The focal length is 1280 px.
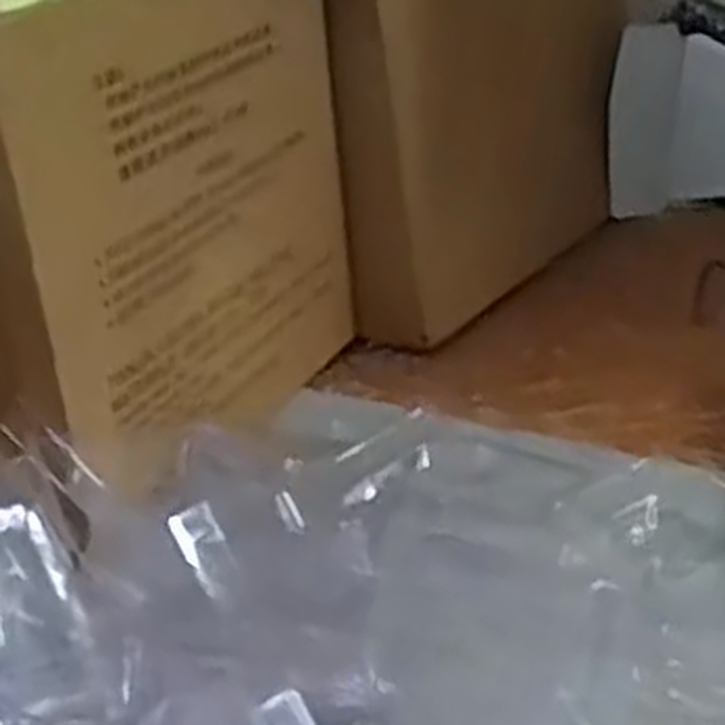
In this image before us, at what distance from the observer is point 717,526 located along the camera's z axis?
0.62 m

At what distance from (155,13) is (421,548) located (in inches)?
11.20

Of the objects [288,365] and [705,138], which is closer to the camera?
[288,365]

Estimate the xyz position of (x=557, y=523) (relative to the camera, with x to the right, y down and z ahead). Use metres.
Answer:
(0.091, 0.076, 0.611)

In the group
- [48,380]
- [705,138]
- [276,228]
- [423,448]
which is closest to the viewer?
[48,380]

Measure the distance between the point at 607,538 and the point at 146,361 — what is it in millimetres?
242

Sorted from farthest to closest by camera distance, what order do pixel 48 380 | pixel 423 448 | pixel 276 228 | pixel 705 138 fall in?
pixel 705 138, pixel 276 228, pixel 423 448, pixel 48 380

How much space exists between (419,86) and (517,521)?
30.0 cm

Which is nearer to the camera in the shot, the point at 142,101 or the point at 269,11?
the point at 142,101

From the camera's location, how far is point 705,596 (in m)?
0.57

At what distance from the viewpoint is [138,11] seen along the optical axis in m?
0.60

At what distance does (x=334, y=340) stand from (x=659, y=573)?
12.01 inches

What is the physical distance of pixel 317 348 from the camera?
2.671ft

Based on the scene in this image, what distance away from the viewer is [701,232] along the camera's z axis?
102.6 centimetres

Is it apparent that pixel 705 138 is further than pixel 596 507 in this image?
Yes

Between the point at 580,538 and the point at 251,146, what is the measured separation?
28.2cm

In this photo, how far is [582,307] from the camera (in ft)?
3.07

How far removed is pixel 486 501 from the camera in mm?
621

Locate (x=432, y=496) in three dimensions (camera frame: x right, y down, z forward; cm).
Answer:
(3.3, 6.3, 61.3)

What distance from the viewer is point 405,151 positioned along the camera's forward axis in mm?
785

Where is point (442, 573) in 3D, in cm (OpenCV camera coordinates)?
(3.5, 9.1, 56.4)

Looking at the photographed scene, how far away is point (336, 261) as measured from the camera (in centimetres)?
81.8

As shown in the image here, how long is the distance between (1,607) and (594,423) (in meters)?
0.36
